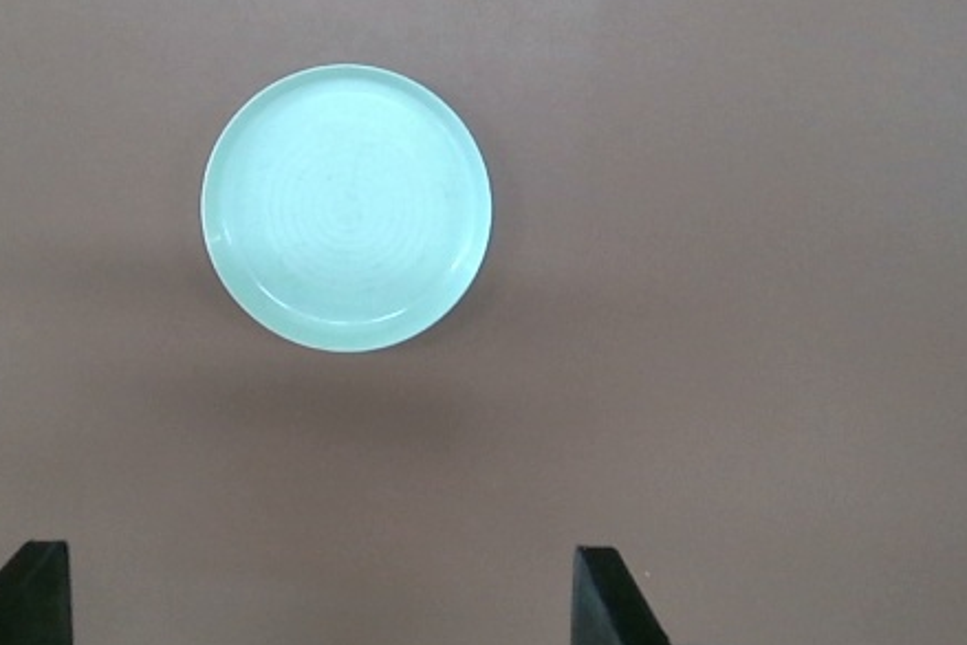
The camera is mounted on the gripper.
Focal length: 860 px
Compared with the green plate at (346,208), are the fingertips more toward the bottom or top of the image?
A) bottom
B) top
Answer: A)
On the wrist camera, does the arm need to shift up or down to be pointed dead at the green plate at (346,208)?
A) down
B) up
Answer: B)
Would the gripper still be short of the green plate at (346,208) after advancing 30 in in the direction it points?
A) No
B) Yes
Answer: A)
